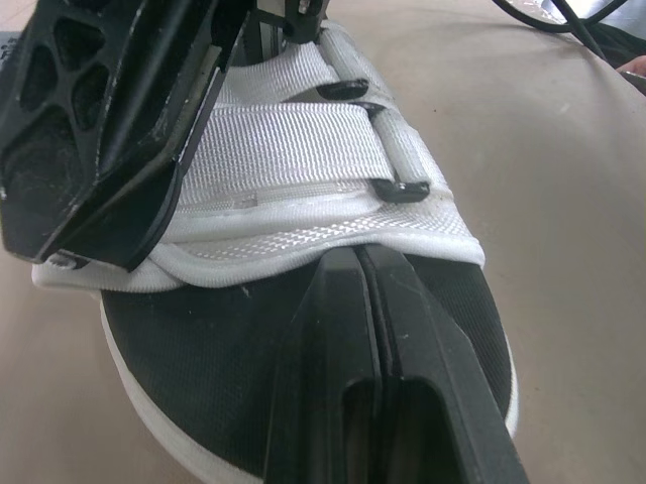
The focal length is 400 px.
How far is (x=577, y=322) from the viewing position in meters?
0.12

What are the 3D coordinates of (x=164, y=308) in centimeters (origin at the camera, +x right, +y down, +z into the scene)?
(-3.8, 1.6, 9.2)

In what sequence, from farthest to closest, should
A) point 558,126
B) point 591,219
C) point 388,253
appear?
point 558,126
point 591,219
point 388,253

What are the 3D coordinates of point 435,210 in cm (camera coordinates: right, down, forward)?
(2.9, -0.8, 10.6)

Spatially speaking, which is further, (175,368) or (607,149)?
(607,149)

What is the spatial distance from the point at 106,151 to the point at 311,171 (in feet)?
0.14

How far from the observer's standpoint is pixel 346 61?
0.12 meters

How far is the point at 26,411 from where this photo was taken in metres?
0.10

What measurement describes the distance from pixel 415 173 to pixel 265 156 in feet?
0.13

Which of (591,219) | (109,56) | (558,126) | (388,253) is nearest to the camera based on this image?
(109,56)

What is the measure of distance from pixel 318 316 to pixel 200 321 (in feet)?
0.13

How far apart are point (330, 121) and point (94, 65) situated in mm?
54

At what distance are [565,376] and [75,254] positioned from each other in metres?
0.12

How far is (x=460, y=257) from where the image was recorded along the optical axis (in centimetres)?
10.3

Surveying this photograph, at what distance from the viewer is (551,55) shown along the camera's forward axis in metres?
0.25

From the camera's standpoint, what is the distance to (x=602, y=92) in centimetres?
22.1

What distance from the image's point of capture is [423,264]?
0.330ft

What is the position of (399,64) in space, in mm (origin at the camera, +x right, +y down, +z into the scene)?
(45, -107, 238)

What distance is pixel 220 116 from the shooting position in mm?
98

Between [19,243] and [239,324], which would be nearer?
[19,243]

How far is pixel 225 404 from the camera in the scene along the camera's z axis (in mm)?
82
